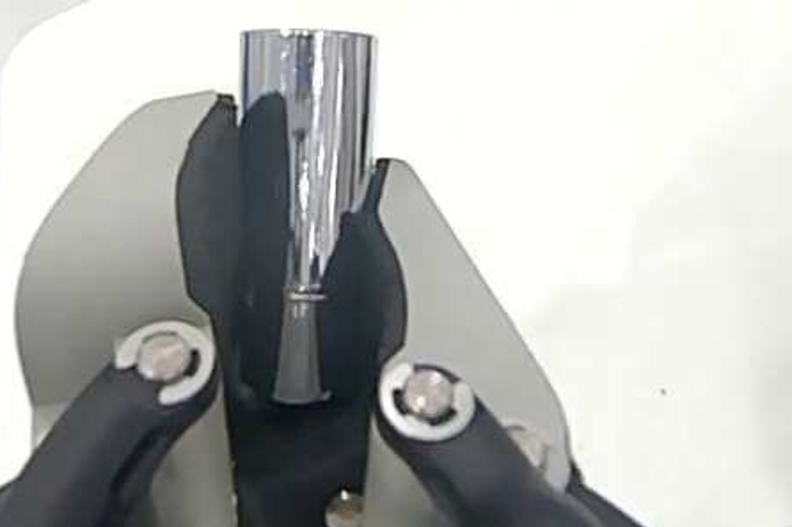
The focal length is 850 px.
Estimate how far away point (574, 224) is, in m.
0.46
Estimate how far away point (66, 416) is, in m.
0.08
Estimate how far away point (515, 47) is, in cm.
53.4
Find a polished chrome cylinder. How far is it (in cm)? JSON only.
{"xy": [308, 89], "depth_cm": 11.7}
